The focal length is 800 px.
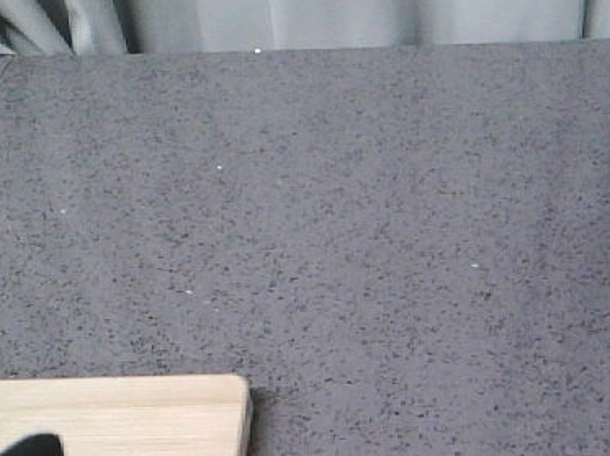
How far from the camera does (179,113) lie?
0.568 meters

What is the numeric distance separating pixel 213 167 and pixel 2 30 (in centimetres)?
24.1

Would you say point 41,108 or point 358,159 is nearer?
point 358,159

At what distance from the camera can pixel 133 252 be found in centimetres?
46.2

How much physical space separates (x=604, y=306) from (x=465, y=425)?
0.104m

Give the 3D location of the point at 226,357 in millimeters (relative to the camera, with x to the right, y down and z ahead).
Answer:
(-38, 63, 395)

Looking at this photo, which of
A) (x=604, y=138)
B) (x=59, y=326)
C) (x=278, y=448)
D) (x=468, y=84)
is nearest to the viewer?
(x=278, y=448)

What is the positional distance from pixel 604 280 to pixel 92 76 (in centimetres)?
39.9

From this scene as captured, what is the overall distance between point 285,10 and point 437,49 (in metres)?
0.117

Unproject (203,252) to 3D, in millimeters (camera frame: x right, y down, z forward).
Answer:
(-56, 14, 456)

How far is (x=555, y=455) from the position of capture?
1.092 feet

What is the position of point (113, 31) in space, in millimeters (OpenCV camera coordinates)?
(-142, -146, 631)

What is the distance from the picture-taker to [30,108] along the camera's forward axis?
1.927 ft

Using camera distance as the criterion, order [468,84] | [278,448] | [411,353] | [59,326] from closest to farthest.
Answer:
1. [278,448]
2. [411,353]
3. [59,326]
4. [468,84]

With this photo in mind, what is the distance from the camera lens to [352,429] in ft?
1.164

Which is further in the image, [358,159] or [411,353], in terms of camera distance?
[358,159]

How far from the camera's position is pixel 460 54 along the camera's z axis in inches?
23.43

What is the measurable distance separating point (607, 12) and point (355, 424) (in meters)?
0.392

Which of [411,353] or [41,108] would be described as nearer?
[411,353]

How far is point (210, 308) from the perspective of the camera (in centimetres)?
42.1

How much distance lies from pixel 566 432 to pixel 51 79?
45.2 centimetres

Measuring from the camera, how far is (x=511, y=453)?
0.336 m

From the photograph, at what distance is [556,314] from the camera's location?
39.3 centimetres
